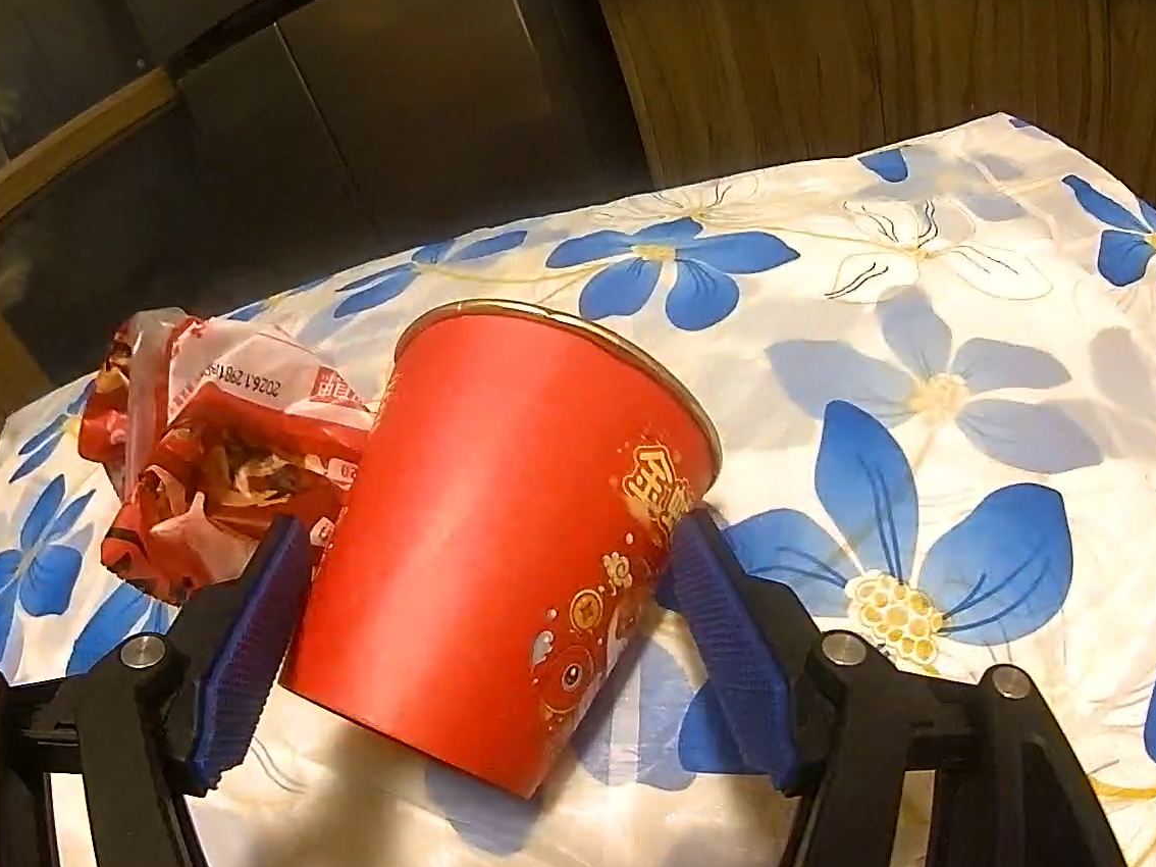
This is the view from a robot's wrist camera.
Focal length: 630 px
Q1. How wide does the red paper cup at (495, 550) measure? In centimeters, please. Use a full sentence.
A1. A gripper closing on the red paper cup at (495, 550) needs an opening of about 6.0 cm.

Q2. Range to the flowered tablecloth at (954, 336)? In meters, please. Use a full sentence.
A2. The z-distance from the camera to the flowered tablecloth at (954, 336) is 0.162 m.

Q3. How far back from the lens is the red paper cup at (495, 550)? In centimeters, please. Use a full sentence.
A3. The depth of the red paper cup at (495, 550) is 9.7 cm.

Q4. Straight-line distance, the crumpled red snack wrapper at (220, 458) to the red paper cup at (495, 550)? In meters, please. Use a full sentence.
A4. The direct distance between the crumpled red snack wrapper at (220, 458) and the red paper cup at (495, 550) works out to 0.079 m.

